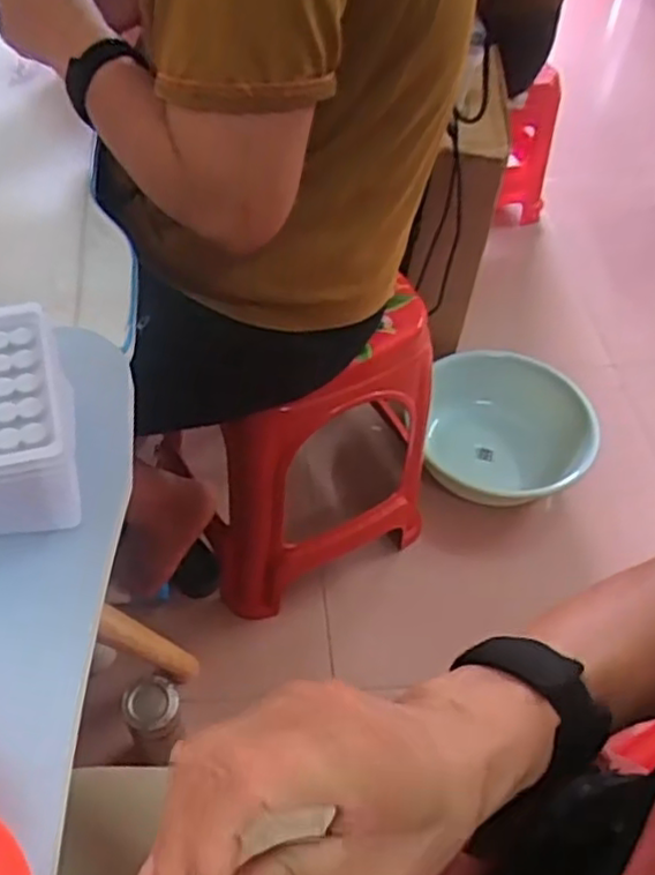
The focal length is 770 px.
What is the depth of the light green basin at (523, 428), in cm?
127.8
